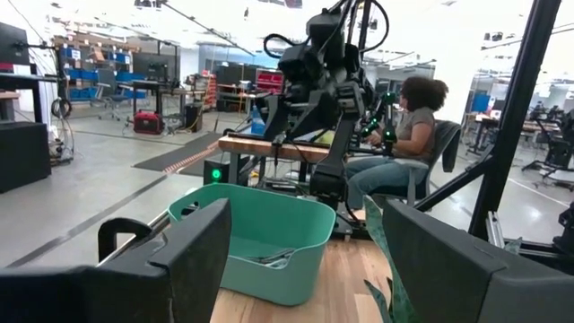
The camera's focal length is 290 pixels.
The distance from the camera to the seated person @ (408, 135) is 1.779 m.
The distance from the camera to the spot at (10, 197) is 2.593 m.
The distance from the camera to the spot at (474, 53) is 4.392 m.
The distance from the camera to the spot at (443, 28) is 4.409 m.
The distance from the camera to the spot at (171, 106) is 5.730 m.
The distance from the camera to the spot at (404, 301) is 0.256 m.
